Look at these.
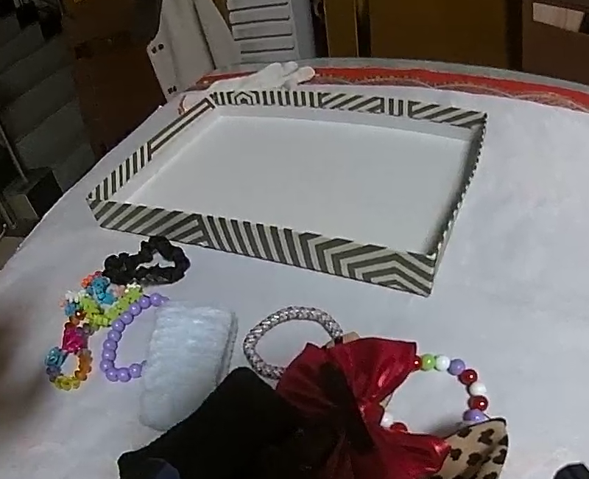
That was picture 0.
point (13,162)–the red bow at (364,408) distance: 2.52 metres
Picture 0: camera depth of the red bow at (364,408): 0.19 metres
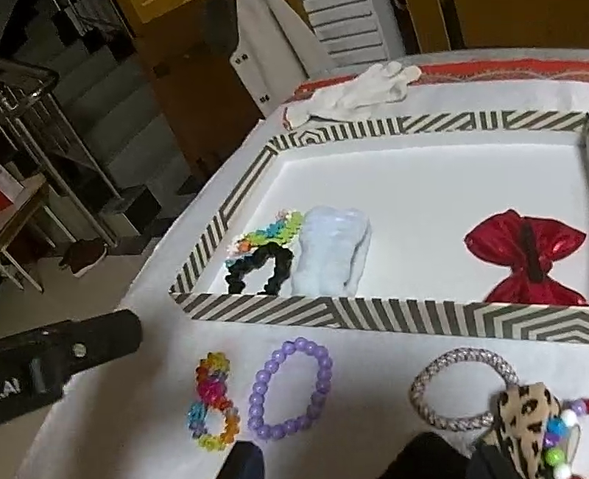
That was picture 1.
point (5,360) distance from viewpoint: 0.10 metres
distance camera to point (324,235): 0.33 metres
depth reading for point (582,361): 0.22 metres
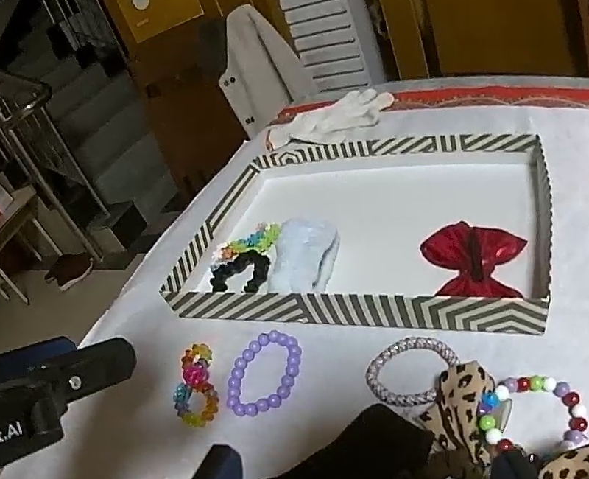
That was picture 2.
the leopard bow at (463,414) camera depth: 0.22 metres
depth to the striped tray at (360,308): 0.32 metres
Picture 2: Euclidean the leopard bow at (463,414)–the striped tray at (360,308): 0.11 metres
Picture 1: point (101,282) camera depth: 2.15 metres
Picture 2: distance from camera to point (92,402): 0.38 metres
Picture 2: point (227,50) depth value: 1.11 metres
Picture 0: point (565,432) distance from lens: 0.20 metres
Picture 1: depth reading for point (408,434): 0.23 metres
